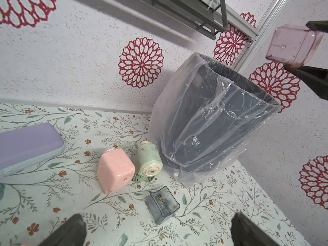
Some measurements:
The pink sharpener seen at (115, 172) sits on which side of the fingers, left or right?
Left
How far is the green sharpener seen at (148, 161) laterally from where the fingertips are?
Left: 3.0 centimetres
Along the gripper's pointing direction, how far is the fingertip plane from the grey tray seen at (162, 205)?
About 18.9 centimetres
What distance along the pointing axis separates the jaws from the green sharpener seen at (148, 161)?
About 22.2 centimetres
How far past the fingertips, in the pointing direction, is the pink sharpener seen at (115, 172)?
About 17.4 centimetres
